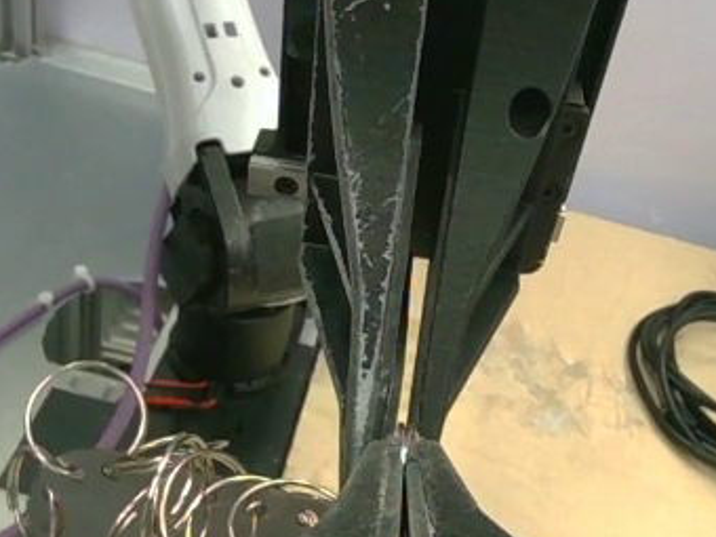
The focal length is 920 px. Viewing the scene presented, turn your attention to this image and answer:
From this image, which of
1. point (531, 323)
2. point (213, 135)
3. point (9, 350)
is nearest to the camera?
point (213, 135)

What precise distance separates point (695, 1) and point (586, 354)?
10.61 inches

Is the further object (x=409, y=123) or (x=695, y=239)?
(x=695, y=239)

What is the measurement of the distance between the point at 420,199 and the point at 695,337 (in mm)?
523

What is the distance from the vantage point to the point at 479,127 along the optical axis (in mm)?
168

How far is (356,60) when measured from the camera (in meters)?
0.17

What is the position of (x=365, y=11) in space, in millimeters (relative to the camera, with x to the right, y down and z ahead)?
(2, -46, 166)

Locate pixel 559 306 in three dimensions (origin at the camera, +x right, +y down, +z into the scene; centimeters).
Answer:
(14.3, 2.7, 64.1)

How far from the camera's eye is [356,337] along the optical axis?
0.17 meters

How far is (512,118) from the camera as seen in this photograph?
6.77 inches

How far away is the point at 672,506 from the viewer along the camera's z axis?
52.3 cm

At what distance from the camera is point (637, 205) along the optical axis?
29.33 inches

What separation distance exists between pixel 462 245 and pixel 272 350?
34.2 centimetres

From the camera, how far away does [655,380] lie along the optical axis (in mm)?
586

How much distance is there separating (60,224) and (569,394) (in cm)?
34.4

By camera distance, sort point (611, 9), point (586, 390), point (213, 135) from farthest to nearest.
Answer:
1. point (586, 390)
2. point (213, 135)
3. point (611, 9)

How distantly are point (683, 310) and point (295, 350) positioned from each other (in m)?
0.28

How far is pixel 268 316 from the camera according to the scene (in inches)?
18.95

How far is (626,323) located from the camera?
2.104 feet

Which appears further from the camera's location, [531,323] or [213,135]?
[531,323]

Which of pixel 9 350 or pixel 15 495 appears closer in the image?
pixel 15 495

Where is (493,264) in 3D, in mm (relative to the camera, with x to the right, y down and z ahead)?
(27, -1, 177)

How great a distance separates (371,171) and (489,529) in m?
0.09
